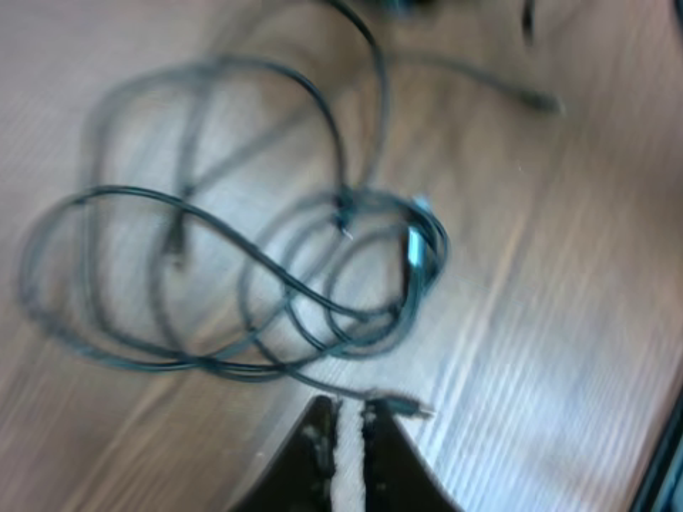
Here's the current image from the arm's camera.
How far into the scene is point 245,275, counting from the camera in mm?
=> ~313 millimetres.
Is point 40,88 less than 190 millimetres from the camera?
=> No.
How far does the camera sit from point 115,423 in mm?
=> ~288 millimetres.
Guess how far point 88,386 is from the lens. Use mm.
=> ~286 millimetres.
